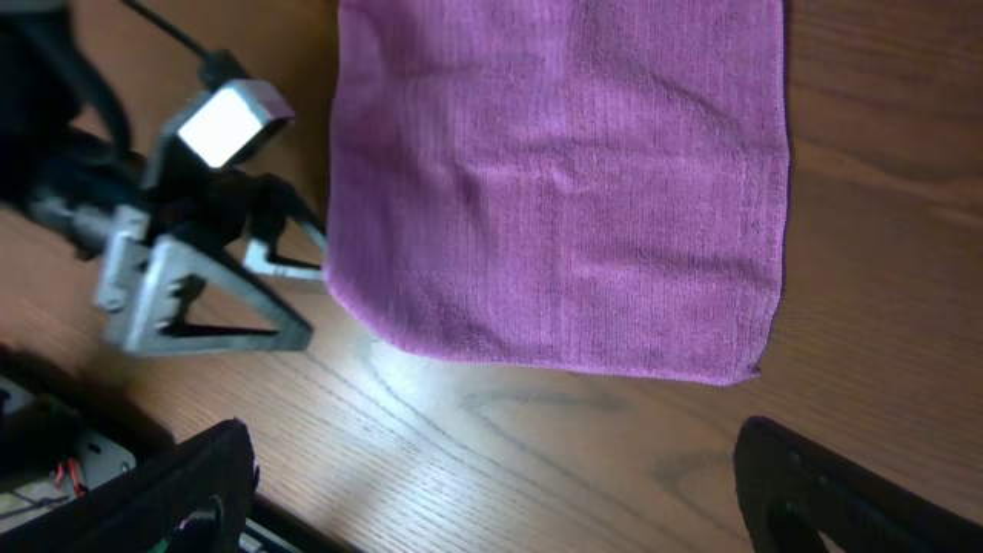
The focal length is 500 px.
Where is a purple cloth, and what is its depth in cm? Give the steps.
Location: (561, 140)
Edges: (333, 175), (785, 193)
Size in pixels = √((785 − 333)² + (193 − 175)²) = 452 px
Actual size ≈ 31.1 cm
Depth = focal length × actual size ÷ size in pixels = 500 × 31.1 ÷ 452 = 34.4 cm
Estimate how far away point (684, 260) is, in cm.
32.2
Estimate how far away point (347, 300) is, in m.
0.370
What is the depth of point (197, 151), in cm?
24.5
